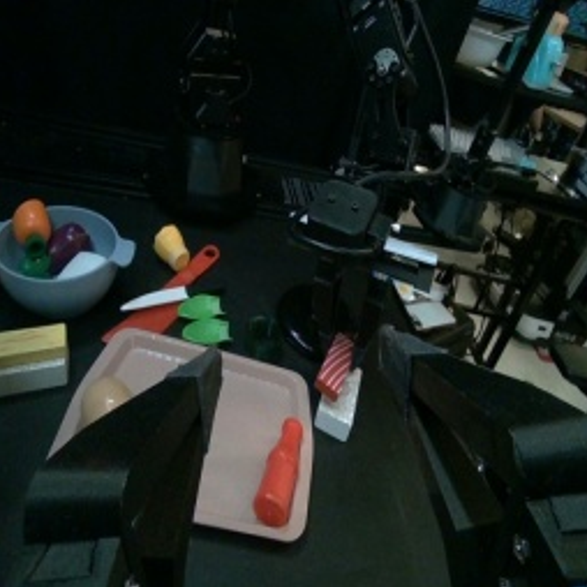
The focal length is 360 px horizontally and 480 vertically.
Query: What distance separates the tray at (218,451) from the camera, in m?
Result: 0.328 meters
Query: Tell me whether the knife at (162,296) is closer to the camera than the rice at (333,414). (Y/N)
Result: N
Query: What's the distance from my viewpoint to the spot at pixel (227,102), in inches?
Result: 21.6 inches
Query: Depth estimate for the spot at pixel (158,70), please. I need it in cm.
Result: 66.7 centimeters
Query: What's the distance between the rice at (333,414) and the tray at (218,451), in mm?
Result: 114 millimeters
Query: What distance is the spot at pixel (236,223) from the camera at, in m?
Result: 0.582 meters
